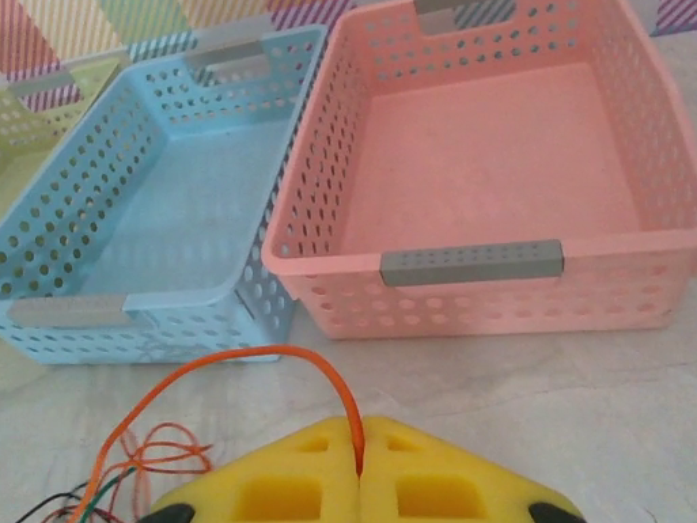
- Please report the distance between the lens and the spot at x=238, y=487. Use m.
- About 0.070m from the camera.
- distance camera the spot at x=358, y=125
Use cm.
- Approximately 44.5cm.
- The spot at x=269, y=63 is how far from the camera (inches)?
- Roughly 18.6in from the viewpoint.
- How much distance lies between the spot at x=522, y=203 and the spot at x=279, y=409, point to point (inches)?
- Around 8.1in, point to point.
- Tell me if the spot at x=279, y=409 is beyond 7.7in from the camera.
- yep
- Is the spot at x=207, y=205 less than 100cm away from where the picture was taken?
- yep
